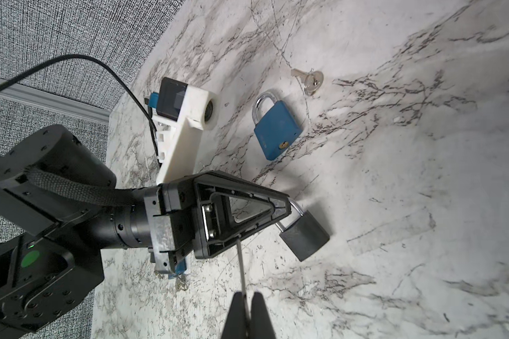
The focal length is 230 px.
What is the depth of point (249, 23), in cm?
30.7
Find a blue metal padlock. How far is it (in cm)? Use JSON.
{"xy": [277, 130], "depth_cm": 22.5}
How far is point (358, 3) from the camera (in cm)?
19.8
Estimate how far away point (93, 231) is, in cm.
21.2
